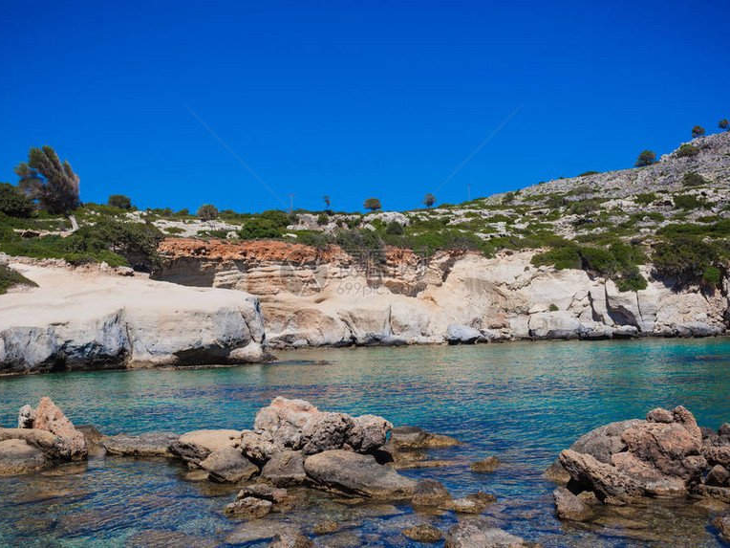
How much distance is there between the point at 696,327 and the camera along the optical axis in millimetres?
42951

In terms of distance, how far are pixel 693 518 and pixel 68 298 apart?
28403mm

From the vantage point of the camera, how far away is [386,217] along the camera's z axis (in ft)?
241

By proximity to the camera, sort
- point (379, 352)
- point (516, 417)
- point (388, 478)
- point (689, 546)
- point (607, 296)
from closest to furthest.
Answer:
point (689, 546) < point (388, 478) < point (516, 417) < point (379, 352) < point (607, 296)

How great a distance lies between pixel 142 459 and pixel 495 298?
40.8m

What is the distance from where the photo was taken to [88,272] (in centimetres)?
3289

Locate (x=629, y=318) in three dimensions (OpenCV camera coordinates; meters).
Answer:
(22.31, 3.80, 45.71)

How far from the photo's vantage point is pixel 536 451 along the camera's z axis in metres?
11.0

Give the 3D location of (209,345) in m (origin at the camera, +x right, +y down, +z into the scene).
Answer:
(-8.29, 3.83, 28.39)

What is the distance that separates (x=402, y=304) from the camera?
4339cm

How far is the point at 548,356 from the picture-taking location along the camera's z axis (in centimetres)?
3108

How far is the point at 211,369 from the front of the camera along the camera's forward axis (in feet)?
90.5

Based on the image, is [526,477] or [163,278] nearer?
[526,477]

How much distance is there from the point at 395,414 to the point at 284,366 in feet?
45.5

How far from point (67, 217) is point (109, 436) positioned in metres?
44.9

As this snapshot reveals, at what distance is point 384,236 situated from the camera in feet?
162

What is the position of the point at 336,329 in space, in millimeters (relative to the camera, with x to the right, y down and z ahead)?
(-2144, 4204, 40525)

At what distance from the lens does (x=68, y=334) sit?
2500 cm

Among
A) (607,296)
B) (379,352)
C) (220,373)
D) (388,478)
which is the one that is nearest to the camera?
(388,478)

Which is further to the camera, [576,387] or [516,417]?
[576,387]

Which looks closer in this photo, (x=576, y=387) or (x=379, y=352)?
(x=576, y=387)

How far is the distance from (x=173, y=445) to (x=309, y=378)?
38.8 feet

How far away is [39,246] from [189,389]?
21.8 meters
